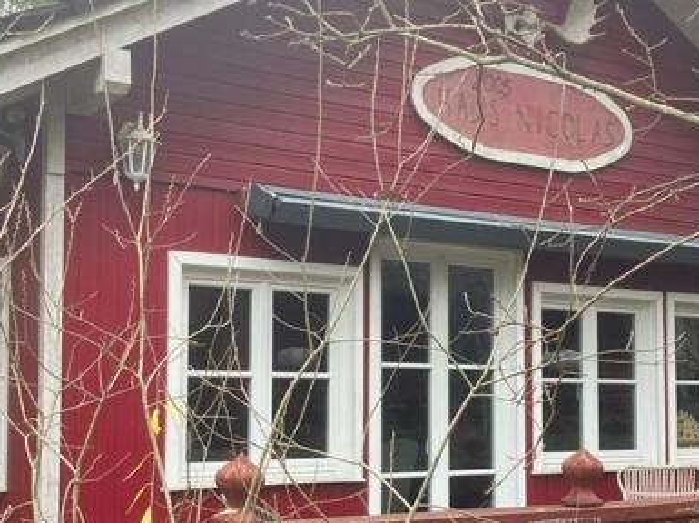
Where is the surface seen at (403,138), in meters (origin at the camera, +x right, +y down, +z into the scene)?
(0.36, -0.80, 7.42)

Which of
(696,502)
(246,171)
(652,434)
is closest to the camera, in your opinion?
(696,502)

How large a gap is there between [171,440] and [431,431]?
1.87 m

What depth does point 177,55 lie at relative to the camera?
6.62 meters

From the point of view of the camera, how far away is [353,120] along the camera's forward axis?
7209 mm

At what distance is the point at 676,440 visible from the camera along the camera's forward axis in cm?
831

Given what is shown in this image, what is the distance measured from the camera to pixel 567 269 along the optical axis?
792cm

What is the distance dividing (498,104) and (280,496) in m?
3.05

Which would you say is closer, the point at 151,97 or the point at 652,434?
the point at 151,97

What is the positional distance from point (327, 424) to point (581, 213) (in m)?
2.52

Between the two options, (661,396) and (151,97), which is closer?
(151,97)

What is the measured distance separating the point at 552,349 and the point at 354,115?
7.29ft

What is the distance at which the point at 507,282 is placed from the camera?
303 inches

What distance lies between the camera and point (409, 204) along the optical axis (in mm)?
7013

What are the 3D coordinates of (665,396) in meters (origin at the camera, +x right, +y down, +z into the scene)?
(2.39, 1.02, 8.29)

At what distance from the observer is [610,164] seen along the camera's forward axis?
8.15 m

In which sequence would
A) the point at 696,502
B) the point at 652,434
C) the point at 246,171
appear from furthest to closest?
1. the point at 652,434
2. the point at 246,171
3. the point at 696,502

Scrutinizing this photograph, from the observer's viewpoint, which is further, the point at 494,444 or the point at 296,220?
the point at 494,444

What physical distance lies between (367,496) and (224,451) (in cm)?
100

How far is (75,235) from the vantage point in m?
6.06

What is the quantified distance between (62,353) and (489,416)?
10.0 ft

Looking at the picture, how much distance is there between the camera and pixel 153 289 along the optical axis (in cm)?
630

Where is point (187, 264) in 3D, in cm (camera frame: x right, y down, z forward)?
(-90, 2, 638)
